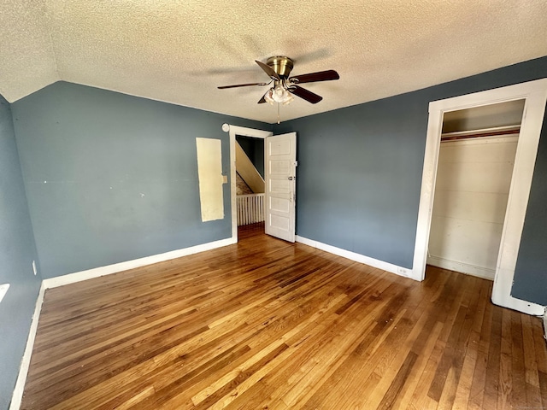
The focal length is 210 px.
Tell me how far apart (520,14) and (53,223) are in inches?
181

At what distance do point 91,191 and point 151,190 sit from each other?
0.68 metres

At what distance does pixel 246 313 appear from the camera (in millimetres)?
2092

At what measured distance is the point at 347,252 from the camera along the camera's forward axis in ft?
11.4

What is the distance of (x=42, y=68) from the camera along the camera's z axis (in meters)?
1.90

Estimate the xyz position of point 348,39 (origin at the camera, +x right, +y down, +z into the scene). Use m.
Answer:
(0.58, -1.29, 1.61)

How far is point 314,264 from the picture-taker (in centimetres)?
323

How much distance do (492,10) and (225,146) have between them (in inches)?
132

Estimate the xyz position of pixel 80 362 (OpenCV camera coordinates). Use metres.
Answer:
(-1.44, 1.18, 1.54)

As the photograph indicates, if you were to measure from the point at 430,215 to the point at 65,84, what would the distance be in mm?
4647

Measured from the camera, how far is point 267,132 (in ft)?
14.5

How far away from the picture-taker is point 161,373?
1.45m

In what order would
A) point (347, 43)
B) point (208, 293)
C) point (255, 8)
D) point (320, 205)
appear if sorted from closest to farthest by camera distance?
point (255, 8)
point (347, 43)
point (208, 293)
point (320, 205)

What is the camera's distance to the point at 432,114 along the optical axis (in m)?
2.48

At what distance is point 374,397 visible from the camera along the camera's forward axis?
1307mm

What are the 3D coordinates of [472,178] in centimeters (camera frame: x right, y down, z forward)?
(275, -36, 286)

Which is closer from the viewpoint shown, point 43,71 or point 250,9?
point 250,9

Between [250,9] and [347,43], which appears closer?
[250,9]

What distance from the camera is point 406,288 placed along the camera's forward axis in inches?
101

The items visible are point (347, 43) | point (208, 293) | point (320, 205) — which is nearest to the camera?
point (347, 43)

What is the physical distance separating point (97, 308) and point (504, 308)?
424 centimetres

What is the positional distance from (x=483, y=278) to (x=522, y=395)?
1.95 metres

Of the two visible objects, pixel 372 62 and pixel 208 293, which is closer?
pixel 372 62
